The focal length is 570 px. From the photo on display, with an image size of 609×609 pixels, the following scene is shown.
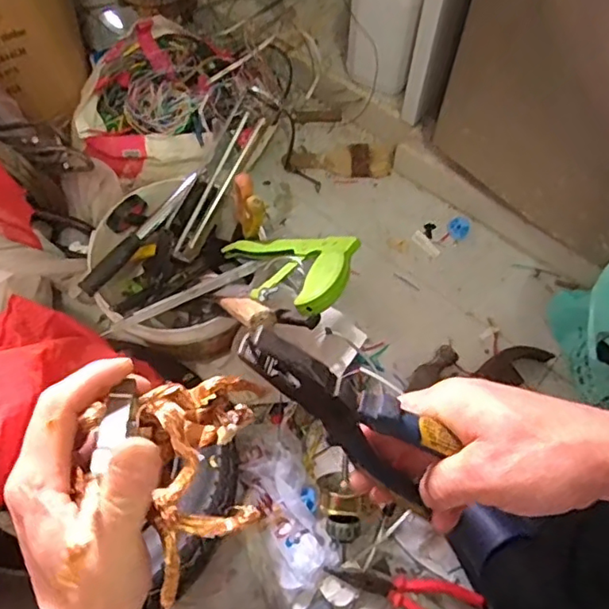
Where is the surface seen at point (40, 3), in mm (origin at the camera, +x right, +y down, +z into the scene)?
(-341, -390, 731)

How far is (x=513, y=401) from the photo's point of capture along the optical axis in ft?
0.991

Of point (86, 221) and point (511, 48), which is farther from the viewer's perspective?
point (86, 221)

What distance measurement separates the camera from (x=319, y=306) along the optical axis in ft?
1.765

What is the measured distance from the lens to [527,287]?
884mm

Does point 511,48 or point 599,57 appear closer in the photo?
point 599,57

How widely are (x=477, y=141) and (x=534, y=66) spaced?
15.5 centimetres

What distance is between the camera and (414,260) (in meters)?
0.900

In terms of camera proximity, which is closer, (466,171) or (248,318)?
(248,318)

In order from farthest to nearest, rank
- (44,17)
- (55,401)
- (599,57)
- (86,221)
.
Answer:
(86,221) → (44,17) → (599,57) → (55,401)

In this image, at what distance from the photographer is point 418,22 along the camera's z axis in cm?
77.0

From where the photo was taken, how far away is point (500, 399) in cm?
30.3

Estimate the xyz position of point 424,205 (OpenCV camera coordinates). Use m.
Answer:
(0.196, -0.162, 0.943)

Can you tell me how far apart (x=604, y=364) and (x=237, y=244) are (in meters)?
0.453

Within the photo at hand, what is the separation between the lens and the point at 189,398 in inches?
12.71

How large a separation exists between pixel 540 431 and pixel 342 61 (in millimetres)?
814

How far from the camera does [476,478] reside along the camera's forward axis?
0.287 m

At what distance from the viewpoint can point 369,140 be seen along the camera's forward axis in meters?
1.005

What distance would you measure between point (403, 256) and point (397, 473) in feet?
1.902

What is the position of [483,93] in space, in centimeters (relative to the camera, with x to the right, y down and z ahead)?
(21.6, -25.6, 70.2)

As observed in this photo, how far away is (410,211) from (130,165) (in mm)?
442

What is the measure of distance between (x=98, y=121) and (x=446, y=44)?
502 millimetres

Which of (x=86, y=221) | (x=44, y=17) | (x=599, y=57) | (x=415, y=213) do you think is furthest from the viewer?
(x=415, y=213)
